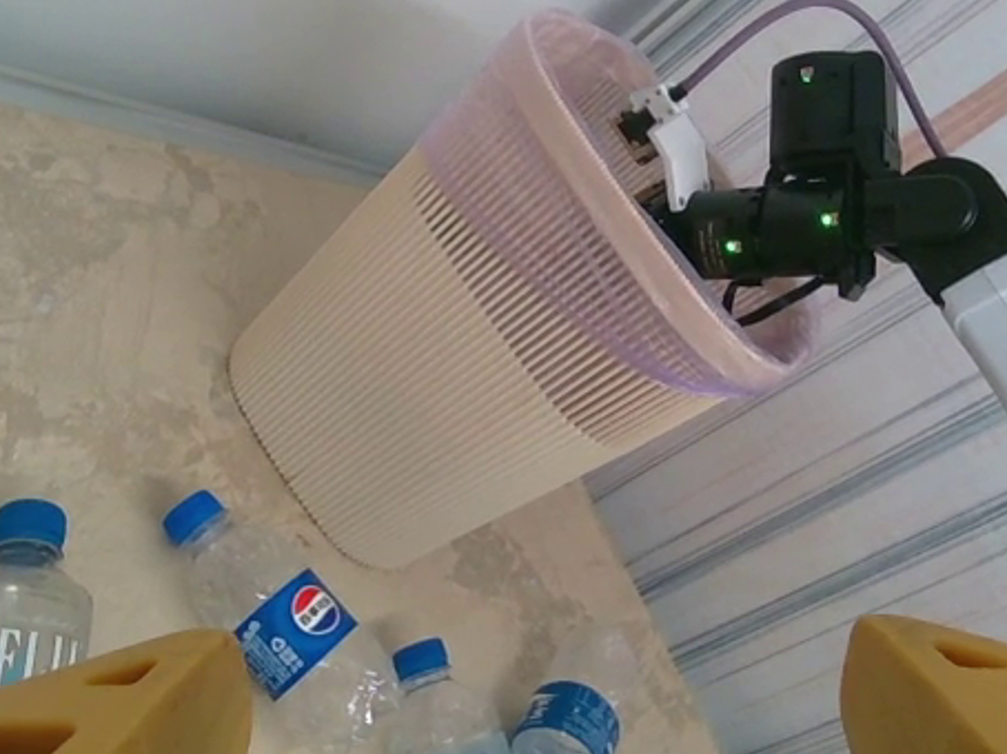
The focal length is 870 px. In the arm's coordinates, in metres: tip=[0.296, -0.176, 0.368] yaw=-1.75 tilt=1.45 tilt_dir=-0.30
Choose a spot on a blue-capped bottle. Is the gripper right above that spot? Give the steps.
Blue-capped bottle: at (285, 626)
Where the gripper would land: below the image
Offset right in the image: about 0.122 m
Offset up in the image: about 0.212 m
Image right, in the arm's axes = (cos(yaw), sin(yaw)) = (cos(-1.75), sin(-1.75)) = (-0.178, -0.984)
Image up, in the arm's axes = (-sin(yaw), cos(yaw)) = (0.984, -0.178)
Move = offset right * image right + offset up * image up = 0.122 * (-0.178, -0.984) + 0.212 * (0.984, -0.178) = (0.187, -0.158) m
New position = tip + move = (0.296, -0.176) + (0.187, -0.158) = (0.483, -0.334) m
Length of the move = sqrt(0.187^2 + (-0.158)^2) = 0.245 m
Lined up (within 0.02 m)? 0.245 >= 0.02, so no
